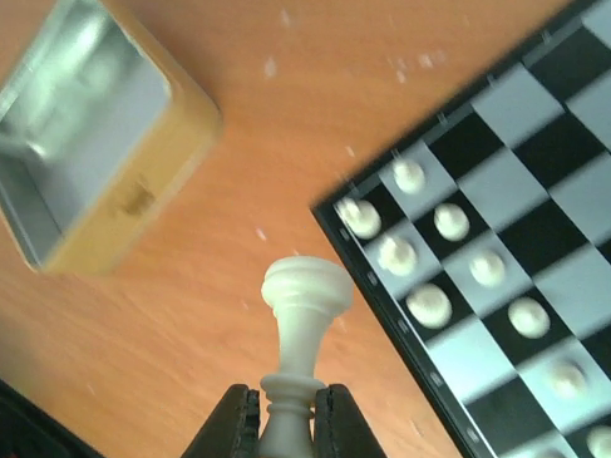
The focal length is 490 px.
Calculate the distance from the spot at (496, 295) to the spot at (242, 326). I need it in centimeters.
about 16.6 centimeters

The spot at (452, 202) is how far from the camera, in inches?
about 10.6 inches

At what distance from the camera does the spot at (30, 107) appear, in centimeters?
about 44.8 centimeters

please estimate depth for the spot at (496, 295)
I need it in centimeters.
about 25.2 centimeters

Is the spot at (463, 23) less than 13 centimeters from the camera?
no

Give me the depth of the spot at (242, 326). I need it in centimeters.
about 33.5 centimeters

